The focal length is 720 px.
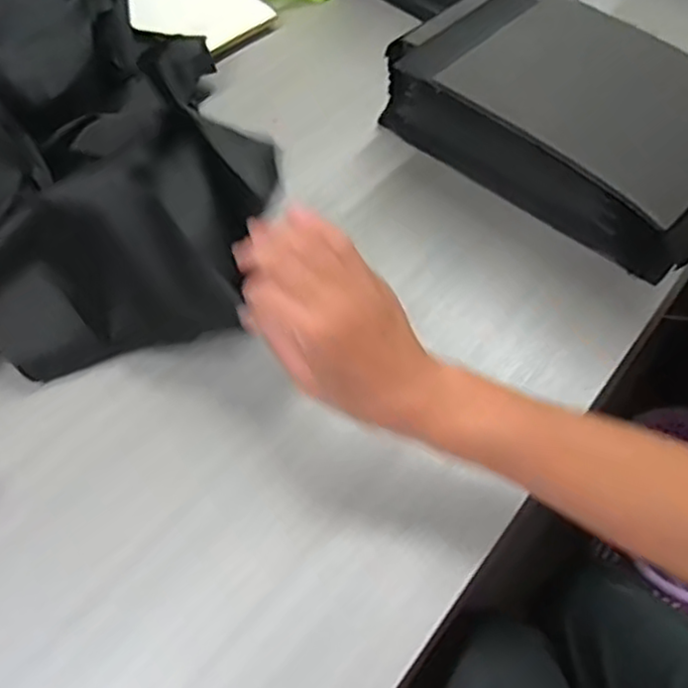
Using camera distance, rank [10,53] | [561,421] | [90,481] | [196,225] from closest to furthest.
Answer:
[561,421] < [196,225] < [90,481] < [10,53]

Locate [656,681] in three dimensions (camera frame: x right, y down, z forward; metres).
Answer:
(0.251, 0.269, 0.580)

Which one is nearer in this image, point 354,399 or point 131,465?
point 354,399

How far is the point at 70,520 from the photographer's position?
0.502m

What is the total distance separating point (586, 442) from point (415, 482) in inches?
5.07

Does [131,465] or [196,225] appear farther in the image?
[131,465]

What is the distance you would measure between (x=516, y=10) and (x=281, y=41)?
0.853 ft

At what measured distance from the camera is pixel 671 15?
0.818 metres

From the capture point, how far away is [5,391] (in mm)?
549

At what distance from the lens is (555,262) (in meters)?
0.601

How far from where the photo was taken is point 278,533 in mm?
498

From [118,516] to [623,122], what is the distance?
0.452m

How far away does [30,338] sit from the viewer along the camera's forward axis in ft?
1.772

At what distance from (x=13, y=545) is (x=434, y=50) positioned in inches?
18.77

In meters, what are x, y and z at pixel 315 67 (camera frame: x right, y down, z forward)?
(-0.028, -0.285, 0.726)

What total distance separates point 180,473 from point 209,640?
0.368 feet

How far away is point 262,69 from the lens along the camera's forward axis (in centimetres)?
72.1

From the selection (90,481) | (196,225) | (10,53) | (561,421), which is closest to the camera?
(561,421)

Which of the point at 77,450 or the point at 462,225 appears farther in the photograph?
the point at 462,225

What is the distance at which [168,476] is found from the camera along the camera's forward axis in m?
0.518

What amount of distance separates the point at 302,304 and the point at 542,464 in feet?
0.545

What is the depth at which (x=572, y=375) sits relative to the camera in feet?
1.742

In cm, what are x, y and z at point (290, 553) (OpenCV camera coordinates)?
(-3.3, 13.7, 49.1)
